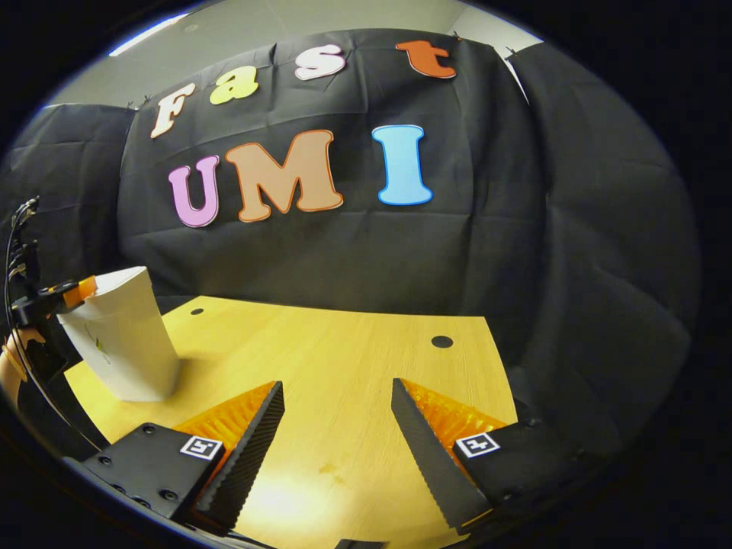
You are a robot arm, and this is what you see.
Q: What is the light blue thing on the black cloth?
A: It is a cutout of the capital letter I.
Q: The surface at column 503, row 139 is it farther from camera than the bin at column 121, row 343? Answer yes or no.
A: Yes
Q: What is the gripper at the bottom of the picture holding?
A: It isn't holding anything; its jaws are open and empty.
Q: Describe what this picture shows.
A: A fisheye view shows an open gripper over a light wooden table, with a white container on the left and colorful letters spelling "Fast UMI" on a black cloth behind it.
